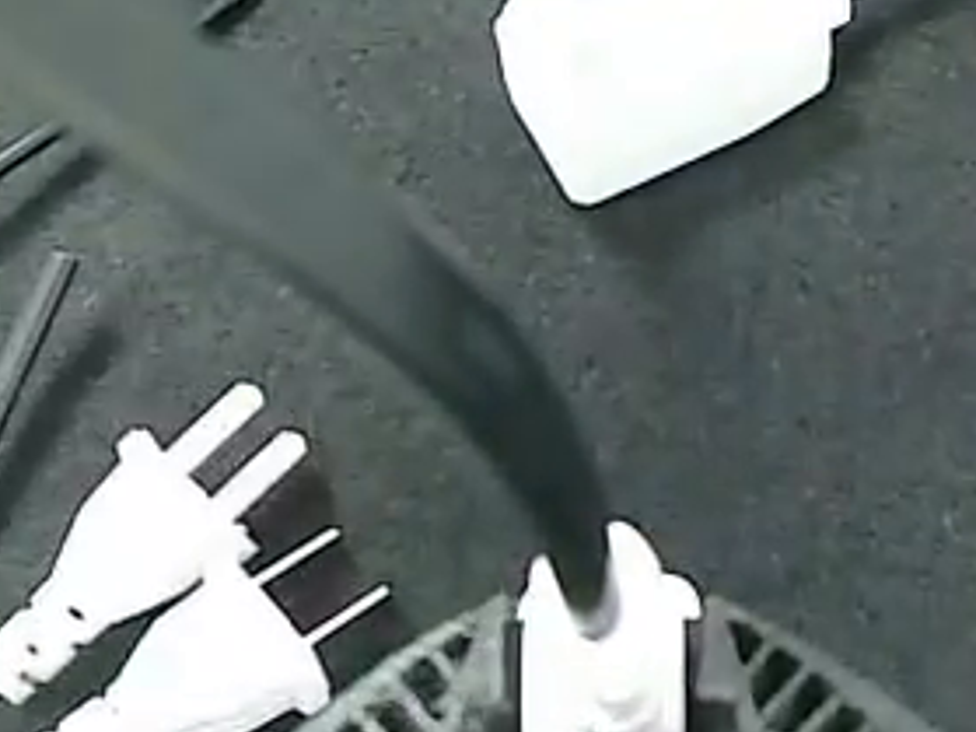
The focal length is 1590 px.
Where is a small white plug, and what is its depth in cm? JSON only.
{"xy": [152, 530], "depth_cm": 21.5}
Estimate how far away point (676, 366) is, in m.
0.238
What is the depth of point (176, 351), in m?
0.243
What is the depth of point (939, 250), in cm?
24.5
